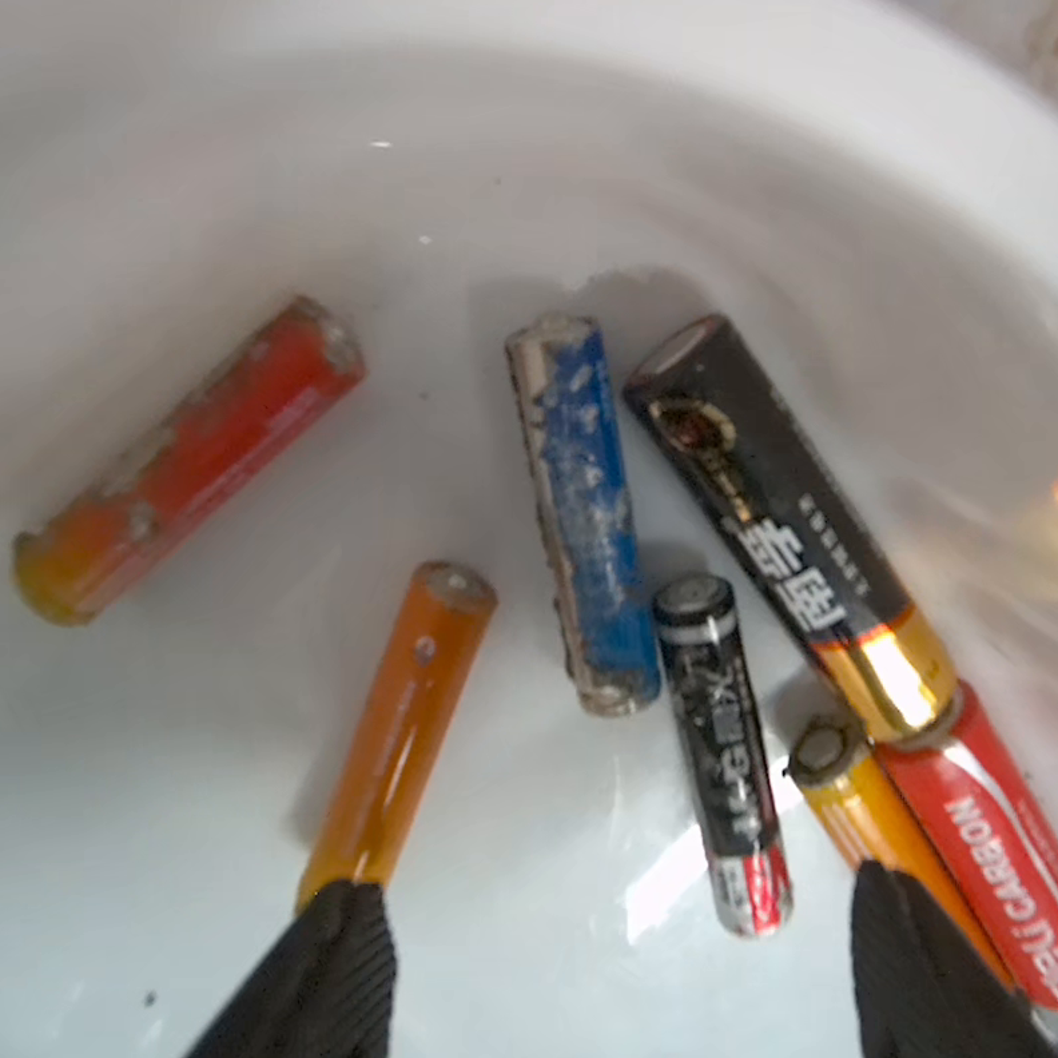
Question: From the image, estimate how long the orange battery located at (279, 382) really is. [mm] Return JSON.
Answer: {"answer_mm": 47}

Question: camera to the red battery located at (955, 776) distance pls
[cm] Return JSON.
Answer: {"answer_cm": 11}

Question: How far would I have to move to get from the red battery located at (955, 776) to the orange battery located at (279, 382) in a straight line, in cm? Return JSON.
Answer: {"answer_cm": 9}

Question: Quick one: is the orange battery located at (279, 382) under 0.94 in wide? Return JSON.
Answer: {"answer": true}

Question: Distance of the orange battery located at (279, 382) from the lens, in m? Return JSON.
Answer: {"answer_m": 0.10}

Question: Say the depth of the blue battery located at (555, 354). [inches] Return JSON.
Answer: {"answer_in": 4}

